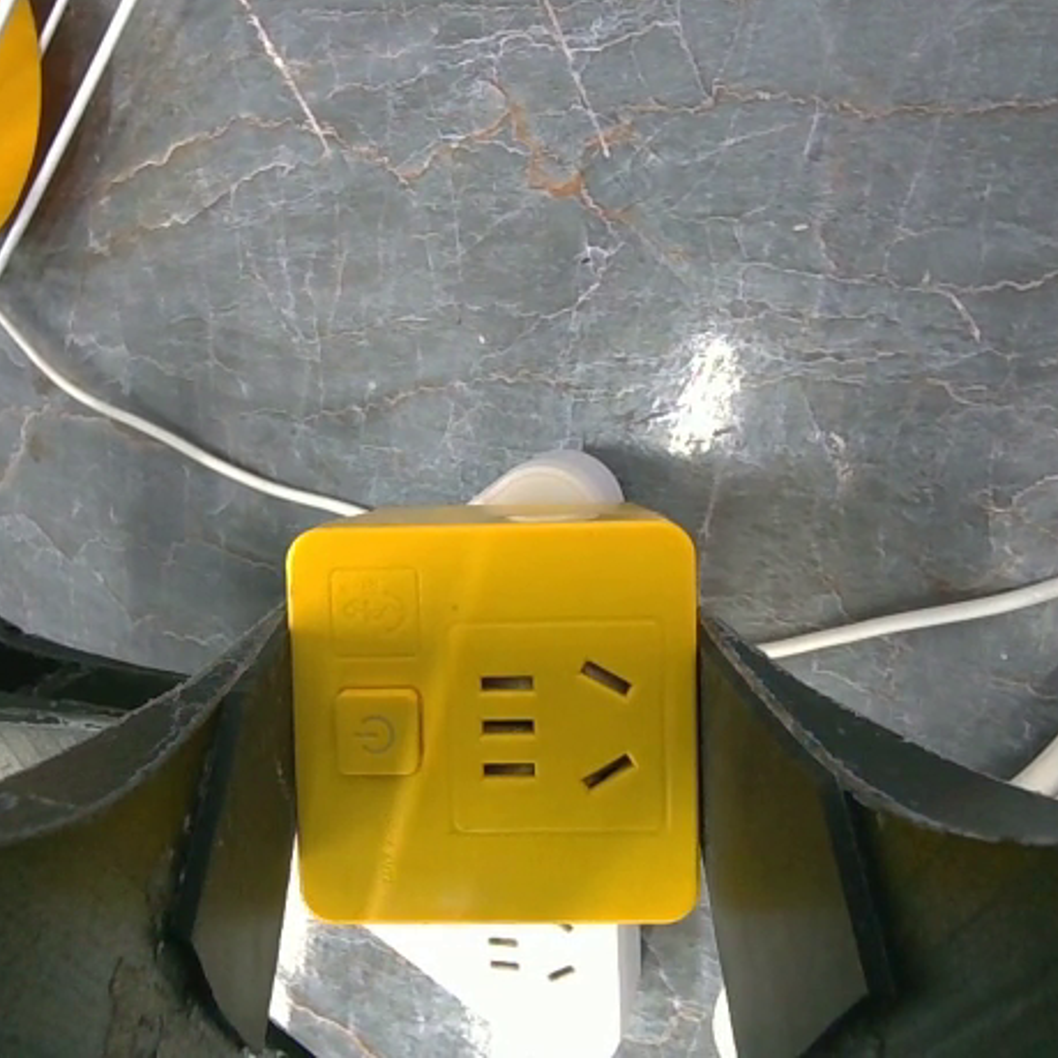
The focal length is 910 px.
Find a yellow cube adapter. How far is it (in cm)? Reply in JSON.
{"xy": [494, 667], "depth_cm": 12.8}
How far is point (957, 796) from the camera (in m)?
0.07
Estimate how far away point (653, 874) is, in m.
0.13
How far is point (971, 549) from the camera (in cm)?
19.4
